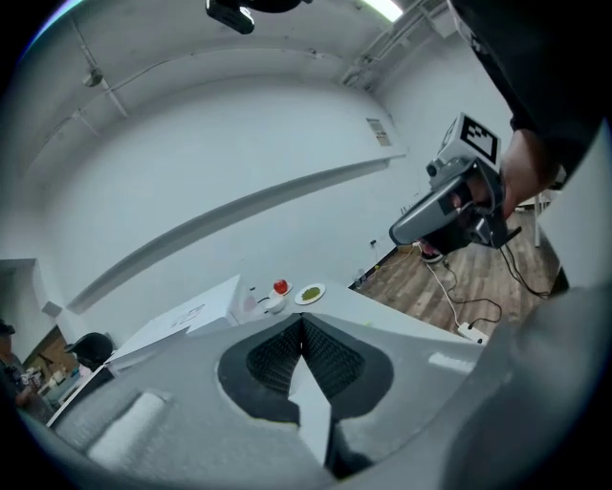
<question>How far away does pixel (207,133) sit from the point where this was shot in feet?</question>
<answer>3 ft</answer>
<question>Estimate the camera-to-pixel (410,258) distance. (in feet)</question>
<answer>6 ft</answer>
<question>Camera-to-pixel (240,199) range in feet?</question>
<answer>4 ft</answer>
